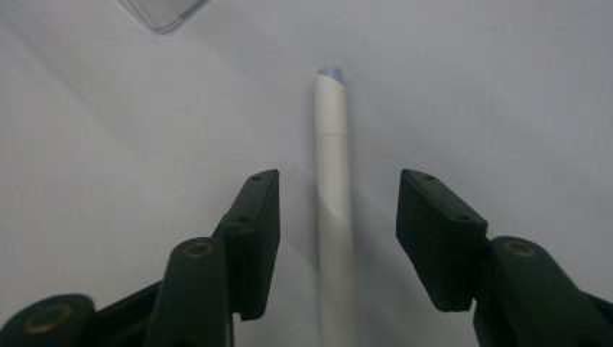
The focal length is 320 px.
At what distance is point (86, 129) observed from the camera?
0.424 ft

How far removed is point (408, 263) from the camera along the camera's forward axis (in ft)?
0.395

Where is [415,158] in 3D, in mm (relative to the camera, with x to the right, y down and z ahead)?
(45, -6, 129)

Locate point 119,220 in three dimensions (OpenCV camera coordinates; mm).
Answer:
(-73, 19, 122)

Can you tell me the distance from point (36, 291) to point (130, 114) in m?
0.075

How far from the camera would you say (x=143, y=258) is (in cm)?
12.0

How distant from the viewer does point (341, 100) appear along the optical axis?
0.120 m

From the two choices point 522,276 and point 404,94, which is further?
point 404,94

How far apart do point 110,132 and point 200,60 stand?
4.8 centimetres

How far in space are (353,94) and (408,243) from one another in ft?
0.228

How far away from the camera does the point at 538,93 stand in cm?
13.4

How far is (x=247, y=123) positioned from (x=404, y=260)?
8.3cm

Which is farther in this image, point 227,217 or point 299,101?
point 299,101

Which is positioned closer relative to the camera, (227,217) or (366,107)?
(227,217)

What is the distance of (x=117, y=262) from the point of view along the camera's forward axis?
0.119m

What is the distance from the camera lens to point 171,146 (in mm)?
128

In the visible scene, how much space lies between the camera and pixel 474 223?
0.223ft

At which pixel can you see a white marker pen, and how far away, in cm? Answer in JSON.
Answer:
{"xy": [333, 195], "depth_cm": 10.9}
